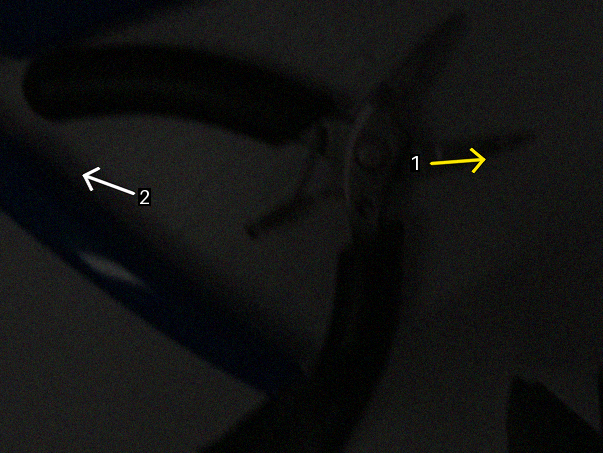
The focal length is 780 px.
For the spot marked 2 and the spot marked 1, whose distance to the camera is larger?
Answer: the spot marked 2
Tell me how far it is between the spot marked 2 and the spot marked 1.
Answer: 8.3 cm
